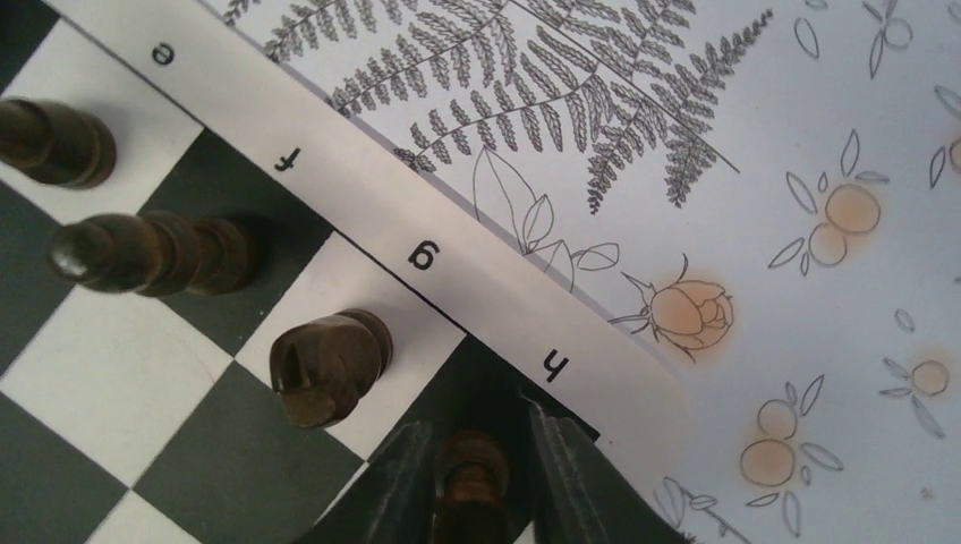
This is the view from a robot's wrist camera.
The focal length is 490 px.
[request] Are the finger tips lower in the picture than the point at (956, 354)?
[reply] yes
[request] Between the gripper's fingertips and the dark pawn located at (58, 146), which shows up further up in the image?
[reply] the dark pawn located at (58, 146)
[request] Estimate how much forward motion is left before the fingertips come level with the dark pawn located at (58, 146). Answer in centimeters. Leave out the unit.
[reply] 2.2
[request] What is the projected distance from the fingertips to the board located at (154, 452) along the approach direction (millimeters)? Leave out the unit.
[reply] 7
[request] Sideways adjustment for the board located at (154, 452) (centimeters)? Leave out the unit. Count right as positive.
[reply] -7.5
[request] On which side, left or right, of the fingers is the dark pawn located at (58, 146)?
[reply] left
